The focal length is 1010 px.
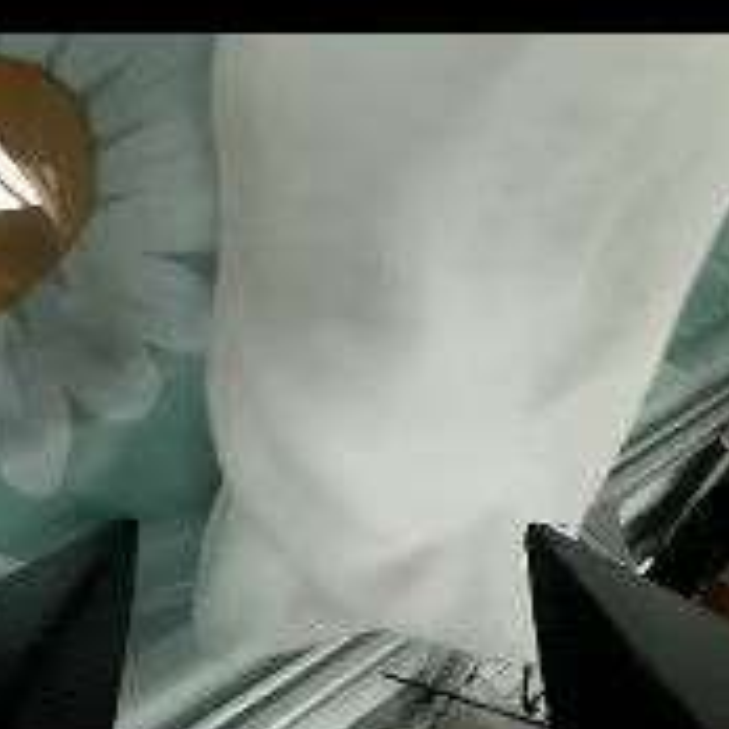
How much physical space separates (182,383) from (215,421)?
1.7 cm

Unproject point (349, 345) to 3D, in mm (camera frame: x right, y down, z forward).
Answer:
(-3, -4, 198)

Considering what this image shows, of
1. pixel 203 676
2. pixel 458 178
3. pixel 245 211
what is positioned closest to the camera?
pixel 245 211

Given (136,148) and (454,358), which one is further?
(454,358)

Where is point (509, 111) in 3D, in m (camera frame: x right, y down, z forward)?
(0.027, -0.048, 0.192)

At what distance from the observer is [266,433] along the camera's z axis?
20.1cm

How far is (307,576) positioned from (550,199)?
107mm

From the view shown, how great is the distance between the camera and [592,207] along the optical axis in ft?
0.800

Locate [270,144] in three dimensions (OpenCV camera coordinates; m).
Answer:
(-0.015, -0.034, 0.158)

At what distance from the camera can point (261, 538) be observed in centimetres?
22.8

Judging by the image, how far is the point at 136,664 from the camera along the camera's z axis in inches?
9.48

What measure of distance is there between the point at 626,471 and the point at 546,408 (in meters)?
0.182

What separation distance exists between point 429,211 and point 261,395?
0.047 metres

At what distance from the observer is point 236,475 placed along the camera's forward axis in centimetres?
20.8

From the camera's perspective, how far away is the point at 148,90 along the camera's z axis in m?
0.136

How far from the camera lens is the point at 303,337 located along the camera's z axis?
0.622 feet

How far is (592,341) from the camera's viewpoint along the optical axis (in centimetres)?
27.3

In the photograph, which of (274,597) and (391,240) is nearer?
(391,240)

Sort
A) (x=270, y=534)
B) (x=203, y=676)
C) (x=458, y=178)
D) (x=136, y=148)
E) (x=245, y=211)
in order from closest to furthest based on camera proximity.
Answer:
(x=136, y=148) → (x=245, y=211) → (x=458, y=178) → (x=270, y=534) → (x=203, y=676)

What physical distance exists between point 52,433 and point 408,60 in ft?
0.273

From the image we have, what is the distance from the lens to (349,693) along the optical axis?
1.274 ft

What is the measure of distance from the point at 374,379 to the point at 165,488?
48 mm

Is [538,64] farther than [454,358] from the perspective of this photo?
No
